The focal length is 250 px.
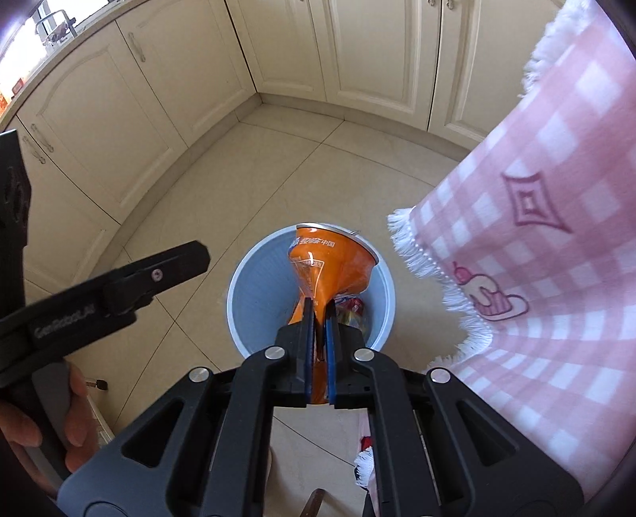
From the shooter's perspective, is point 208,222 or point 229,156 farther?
point 229,156

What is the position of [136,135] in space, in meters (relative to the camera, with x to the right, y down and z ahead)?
(-0.660, -0.397, 0.636)

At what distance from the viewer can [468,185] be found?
102 millimetres

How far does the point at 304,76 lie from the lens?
2.588 feet

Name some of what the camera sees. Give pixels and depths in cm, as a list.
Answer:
- bin (254, 294): 39.8 cm
- crushed orange Fanta can (330, 263): 11.1 cm

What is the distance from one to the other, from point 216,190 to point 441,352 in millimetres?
871

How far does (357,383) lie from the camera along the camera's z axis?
6.6 centimetres

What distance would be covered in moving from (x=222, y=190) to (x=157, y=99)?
0.45 m

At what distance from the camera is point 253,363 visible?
0.07m

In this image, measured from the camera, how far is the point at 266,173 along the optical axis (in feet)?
2.70

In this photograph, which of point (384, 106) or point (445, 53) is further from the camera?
point (384, 106)

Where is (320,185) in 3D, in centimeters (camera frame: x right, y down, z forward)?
(0.4, -18.8, 76.0)

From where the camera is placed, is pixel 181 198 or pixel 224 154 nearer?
pixel 181 198

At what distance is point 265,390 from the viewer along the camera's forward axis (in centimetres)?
6.1

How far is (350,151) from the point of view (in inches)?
32.26

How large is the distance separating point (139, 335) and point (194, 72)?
97.7cm

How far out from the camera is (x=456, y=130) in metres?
0.62

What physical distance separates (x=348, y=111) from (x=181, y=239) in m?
0.78
